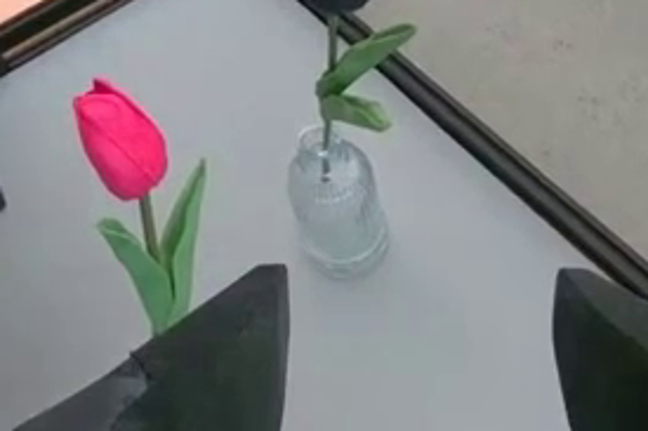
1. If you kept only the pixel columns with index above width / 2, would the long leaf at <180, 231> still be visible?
no
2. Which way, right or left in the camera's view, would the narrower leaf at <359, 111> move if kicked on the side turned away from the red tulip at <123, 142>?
left
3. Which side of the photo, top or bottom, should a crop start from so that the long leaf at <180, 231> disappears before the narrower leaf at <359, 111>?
bottom
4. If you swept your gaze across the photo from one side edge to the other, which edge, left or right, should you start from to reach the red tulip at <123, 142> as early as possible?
left
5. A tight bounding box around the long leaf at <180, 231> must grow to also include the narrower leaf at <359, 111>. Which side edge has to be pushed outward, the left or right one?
right
